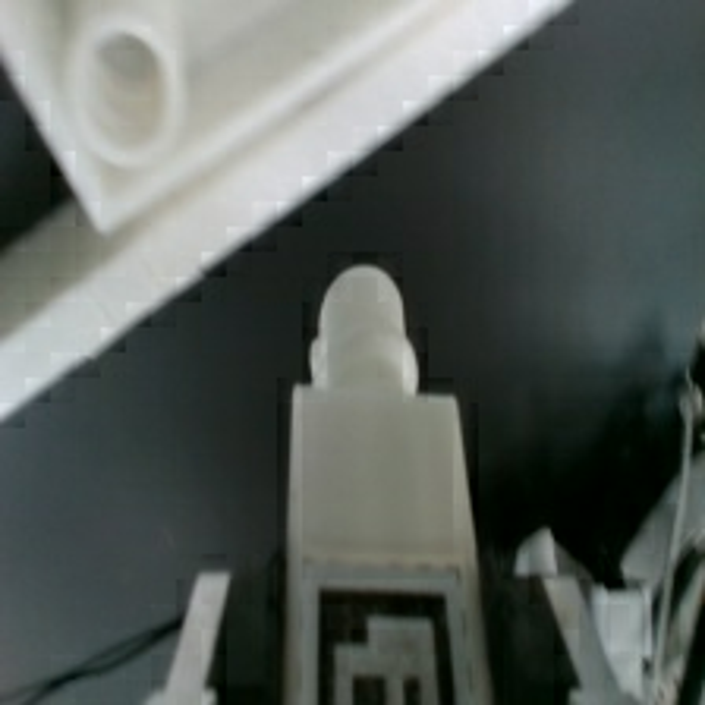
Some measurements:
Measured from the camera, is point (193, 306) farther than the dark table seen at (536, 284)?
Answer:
no
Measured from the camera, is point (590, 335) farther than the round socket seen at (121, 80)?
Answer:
yes
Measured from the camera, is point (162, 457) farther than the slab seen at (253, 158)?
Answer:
yes
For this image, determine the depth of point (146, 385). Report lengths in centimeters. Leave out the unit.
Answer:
25
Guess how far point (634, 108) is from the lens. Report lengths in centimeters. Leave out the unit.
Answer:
26
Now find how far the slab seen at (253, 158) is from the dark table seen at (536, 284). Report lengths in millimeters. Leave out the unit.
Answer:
193
